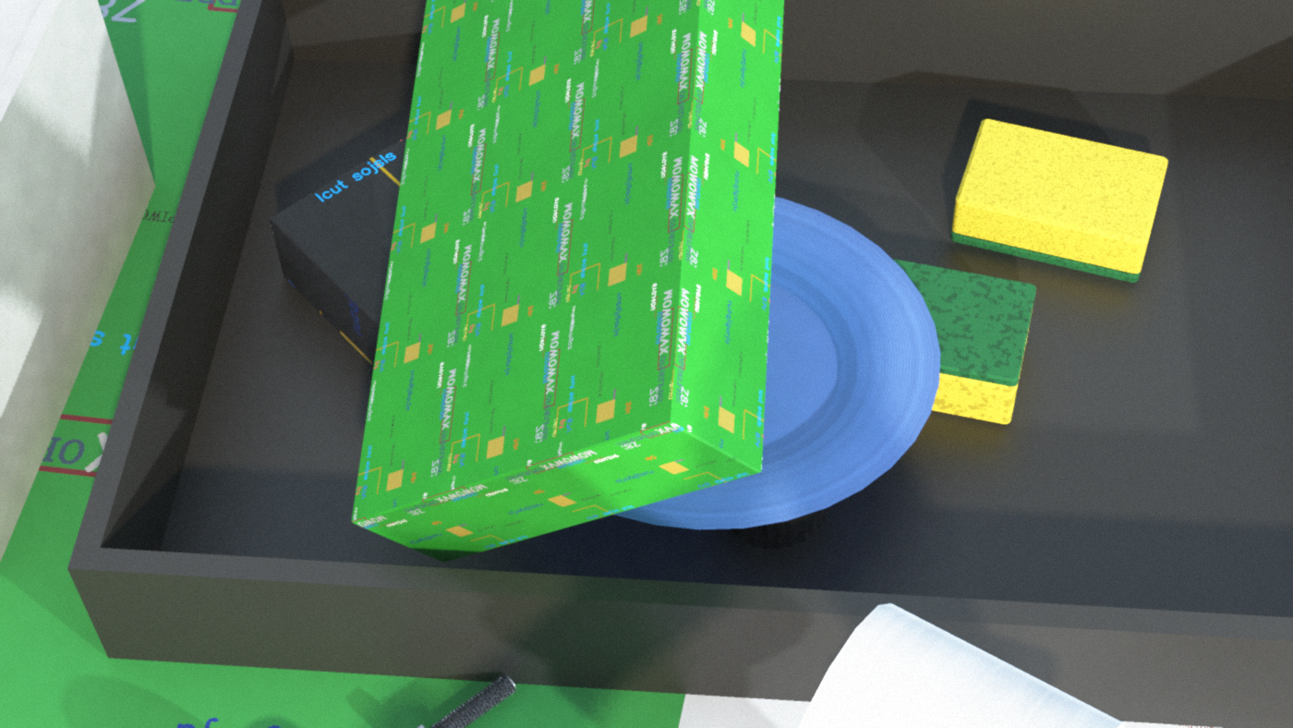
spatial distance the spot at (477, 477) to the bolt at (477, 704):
5.0 inches
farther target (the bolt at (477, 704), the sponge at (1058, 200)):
the sponge
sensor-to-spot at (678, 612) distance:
33.8 inches
